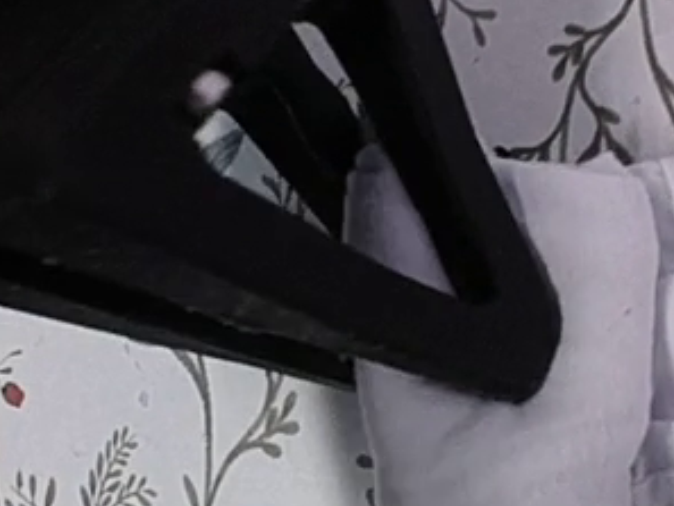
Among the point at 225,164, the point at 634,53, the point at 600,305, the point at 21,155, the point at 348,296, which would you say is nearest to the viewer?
the point at 21,155

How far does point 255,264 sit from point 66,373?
11.6 centimetres

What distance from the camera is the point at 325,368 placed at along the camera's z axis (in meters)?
0.114

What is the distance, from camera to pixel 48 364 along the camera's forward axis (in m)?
0.182

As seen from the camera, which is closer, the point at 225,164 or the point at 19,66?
the point at 19,66

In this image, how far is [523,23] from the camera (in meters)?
0.152

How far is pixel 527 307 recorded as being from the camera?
10.7 cm

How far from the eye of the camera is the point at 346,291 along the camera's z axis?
0.090m

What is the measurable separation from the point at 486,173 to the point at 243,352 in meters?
0.042

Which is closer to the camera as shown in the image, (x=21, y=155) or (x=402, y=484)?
(x=21, y=155)

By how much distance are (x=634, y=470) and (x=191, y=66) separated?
3.34 inches

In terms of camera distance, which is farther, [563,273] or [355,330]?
[563,273]

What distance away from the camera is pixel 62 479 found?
0.173m

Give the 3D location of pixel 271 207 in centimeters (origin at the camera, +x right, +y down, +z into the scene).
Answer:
(-0.7, -0.5, 8.3)

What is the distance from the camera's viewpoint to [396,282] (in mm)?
94

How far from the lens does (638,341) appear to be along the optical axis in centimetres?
11.0

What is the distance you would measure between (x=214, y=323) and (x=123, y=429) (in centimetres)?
7.8

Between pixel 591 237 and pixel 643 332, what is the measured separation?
0.017m

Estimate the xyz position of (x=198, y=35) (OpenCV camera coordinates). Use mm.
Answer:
(-15, -23, 78)

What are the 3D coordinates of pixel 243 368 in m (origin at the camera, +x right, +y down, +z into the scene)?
(-0.019, 0.024, 0.159)

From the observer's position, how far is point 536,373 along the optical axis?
0.349ft

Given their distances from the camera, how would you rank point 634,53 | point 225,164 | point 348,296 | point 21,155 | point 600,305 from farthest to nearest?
point 225,164 > point 634,53 > point 600,305 > point 348,296 > point 21,155
